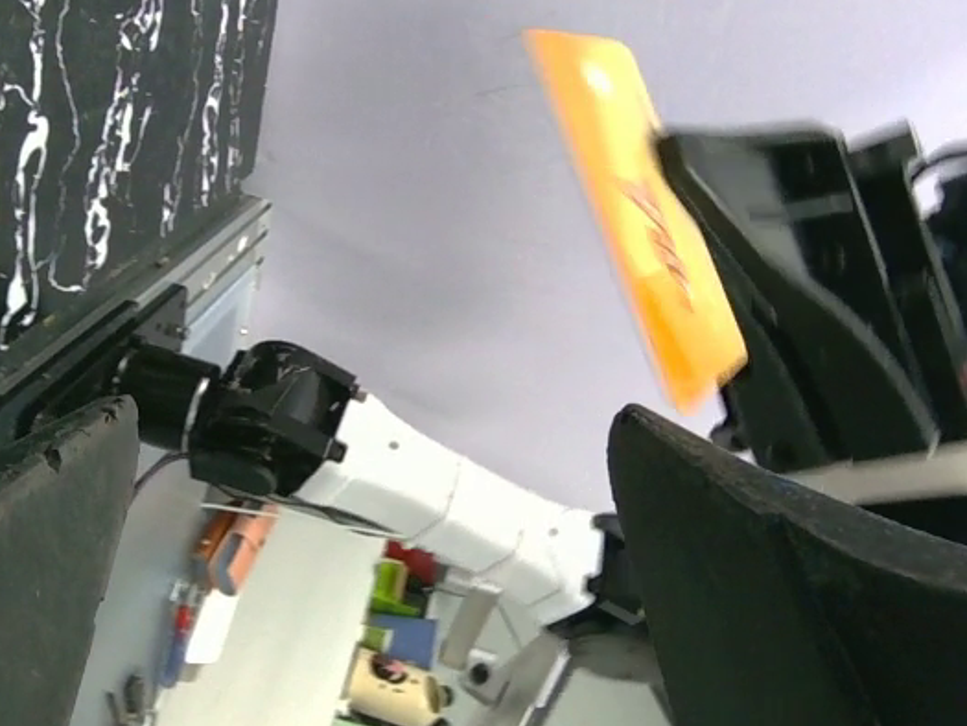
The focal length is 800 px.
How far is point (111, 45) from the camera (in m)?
0.40
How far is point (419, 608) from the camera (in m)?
3.18
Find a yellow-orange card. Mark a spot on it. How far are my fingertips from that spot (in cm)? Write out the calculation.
Where the fingertips would meet: pixel (368, 416), depth ≈ 14.9 cm
Yellow-orange card: pixel (588, 69), depth ≈ 17.6 cm
Ahead = object depth - fingertip depth = 17.6 - 14.9 = 2.7 cm
Right of the fingertips ≈ 4.8 cm
Down from the fingertips ≈ -7.4 cm
Straight-line distance = √(ahead² + right² + down²) = √(2.7² + 4.8² + (-7.4)²) = 9.2 cm
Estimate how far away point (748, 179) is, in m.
0.22
